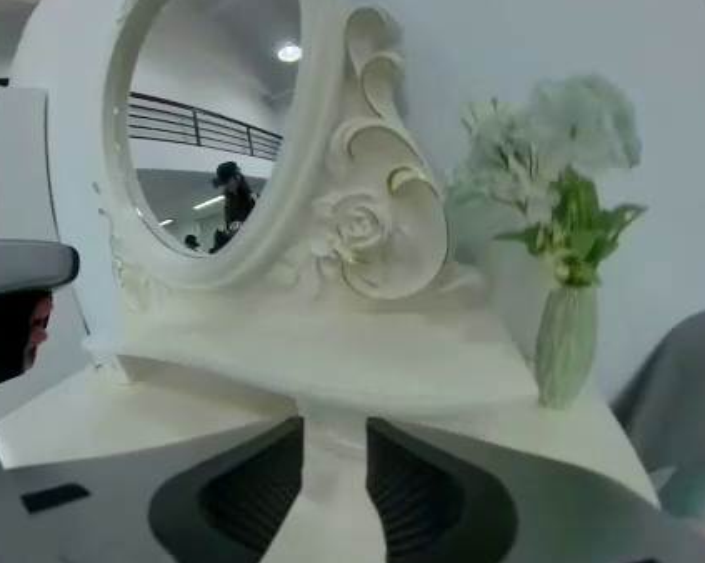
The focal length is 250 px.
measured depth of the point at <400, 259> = 24.4 centimeters
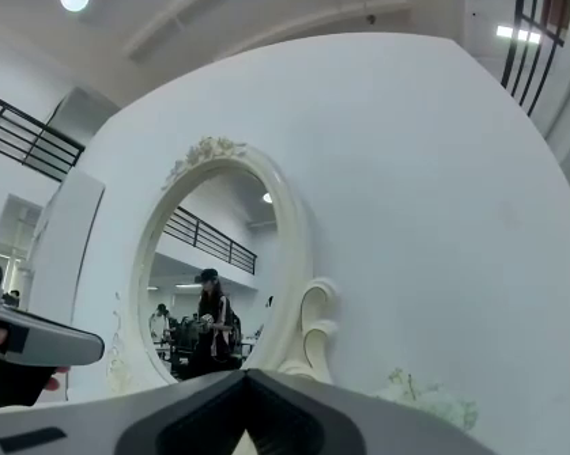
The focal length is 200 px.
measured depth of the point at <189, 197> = 58.3 centimeters
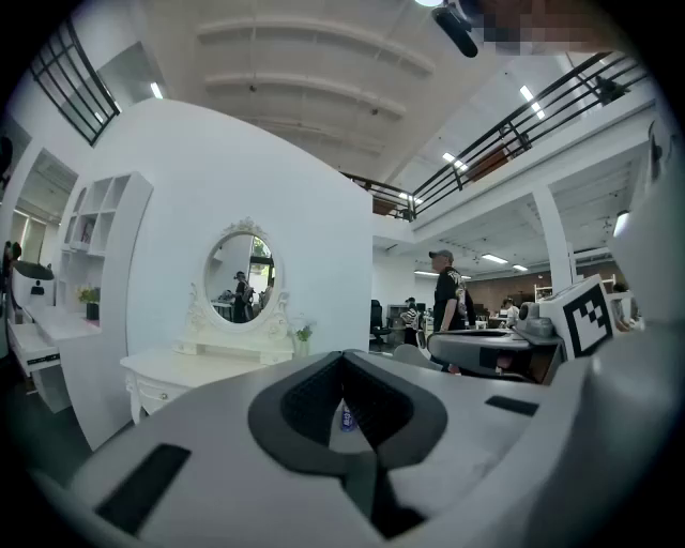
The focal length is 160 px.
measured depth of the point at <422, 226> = 336.0 centimeters
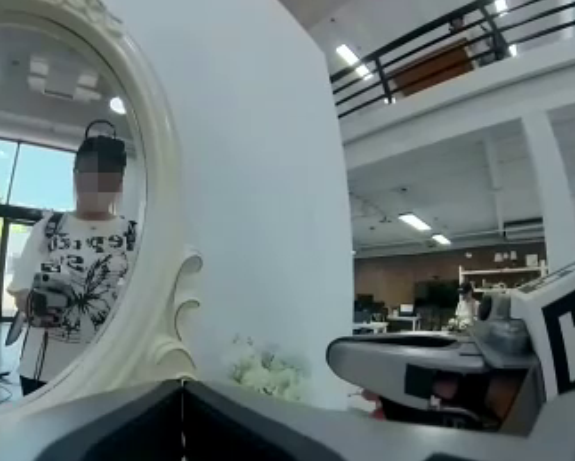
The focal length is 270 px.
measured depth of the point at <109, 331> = 25.4 centimeters
